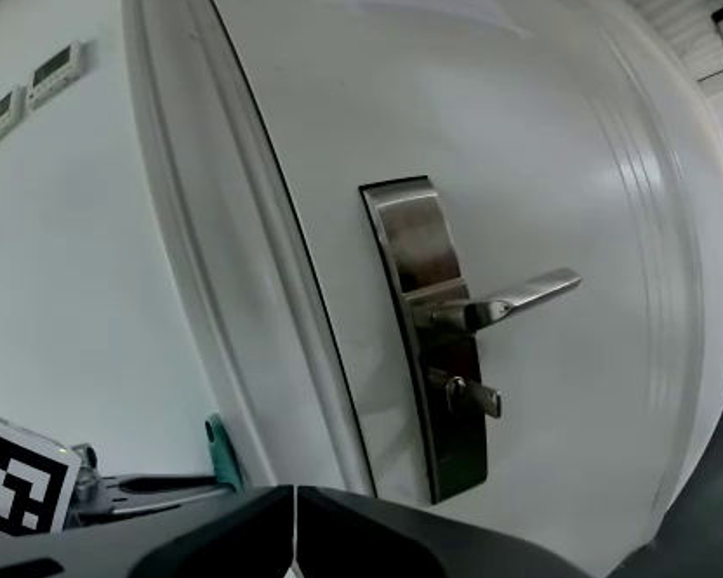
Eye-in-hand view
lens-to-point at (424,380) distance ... 23.2 centimeters.
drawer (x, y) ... No drawer visible.
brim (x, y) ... No brim visible.
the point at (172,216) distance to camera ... 17.5 centimeters.
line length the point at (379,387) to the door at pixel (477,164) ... 25.1 centimeters.
